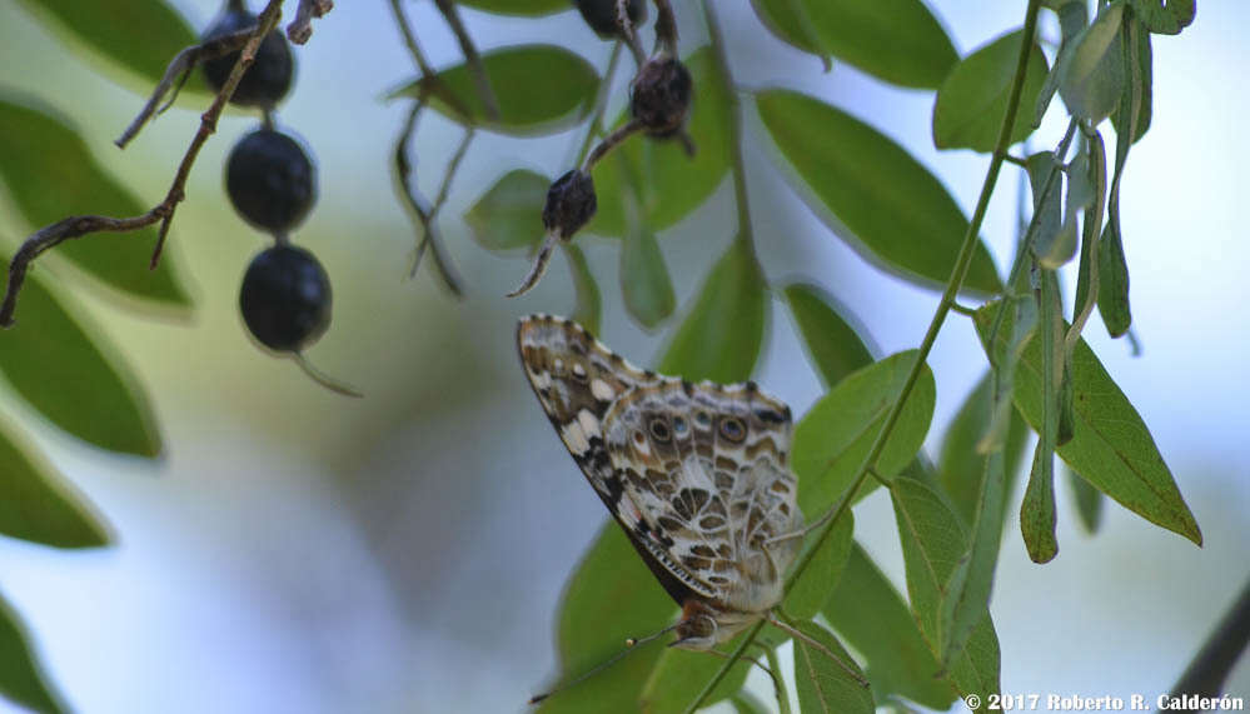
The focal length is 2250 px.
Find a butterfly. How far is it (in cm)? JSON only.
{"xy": [677, 473], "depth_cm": 22.3}
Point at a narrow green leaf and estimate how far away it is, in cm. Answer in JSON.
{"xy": [1047, 430], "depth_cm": 17.4}
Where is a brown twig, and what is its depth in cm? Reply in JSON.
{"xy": [419, 204], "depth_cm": 23.0}
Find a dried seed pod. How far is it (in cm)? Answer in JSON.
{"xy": [662, 95], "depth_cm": 20.9}
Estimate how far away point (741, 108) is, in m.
0.273
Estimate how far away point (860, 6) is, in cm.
24.8
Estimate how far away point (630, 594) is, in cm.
25.7
